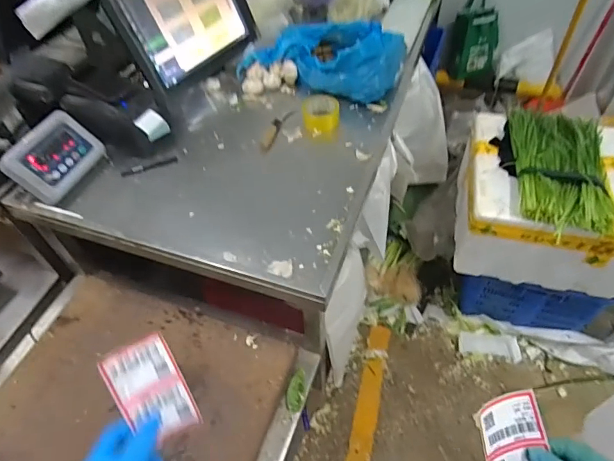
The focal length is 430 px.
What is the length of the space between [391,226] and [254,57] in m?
0.81

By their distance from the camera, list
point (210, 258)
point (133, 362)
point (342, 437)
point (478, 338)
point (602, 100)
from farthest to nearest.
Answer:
1. point (602, 100)
2. point (478, 338)
3. point (342, 437)
4. point (210, 258)
5. point (133, 362)

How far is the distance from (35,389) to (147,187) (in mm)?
512

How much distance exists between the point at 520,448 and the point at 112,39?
1446mm

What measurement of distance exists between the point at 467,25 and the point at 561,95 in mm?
598

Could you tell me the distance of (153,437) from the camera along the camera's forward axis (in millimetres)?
434

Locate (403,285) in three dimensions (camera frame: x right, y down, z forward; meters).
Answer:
(0.369, 0.212, 1.647)

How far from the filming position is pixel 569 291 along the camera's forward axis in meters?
1.28

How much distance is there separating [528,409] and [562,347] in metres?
1.29

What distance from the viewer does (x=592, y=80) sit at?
2083mm

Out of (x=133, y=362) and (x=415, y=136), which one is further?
(x=415, y=136)

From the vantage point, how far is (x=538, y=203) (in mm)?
1065

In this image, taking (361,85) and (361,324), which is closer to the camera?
(361,85)

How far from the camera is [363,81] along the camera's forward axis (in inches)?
46.46

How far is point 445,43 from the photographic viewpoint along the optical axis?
2.23 meters

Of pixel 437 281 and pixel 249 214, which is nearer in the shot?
pixel 249 214

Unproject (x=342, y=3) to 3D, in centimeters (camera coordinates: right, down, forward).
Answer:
(11.7, -74.1, 140.5)

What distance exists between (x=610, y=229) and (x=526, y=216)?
0.639 ft

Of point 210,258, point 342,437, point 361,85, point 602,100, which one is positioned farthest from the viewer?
point 602,100

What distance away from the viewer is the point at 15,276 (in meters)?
1.25

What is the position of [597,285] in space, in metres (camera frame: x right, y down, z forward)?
(0.839, 0.159, 1.241)

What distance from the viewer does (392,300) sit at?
1.64 meters

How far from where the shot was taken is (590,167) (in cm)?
114.3
